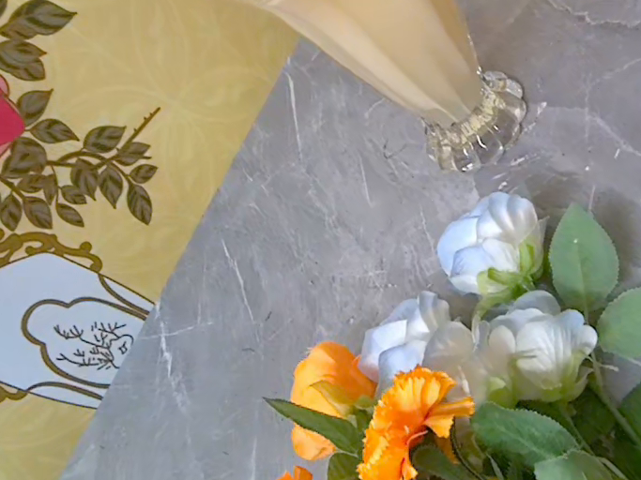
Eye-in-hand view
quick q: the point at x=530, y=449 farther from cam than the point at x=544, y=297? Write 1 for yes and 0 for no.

0

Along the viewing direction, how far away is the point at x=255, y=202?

66.9 cm

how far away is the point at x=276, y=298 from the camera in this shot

58.1 cm

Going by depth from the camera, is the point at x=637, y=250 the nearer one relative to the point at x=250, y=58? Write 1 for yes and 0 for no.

1

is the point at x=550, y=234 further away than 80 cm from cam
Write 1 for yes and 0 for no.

0

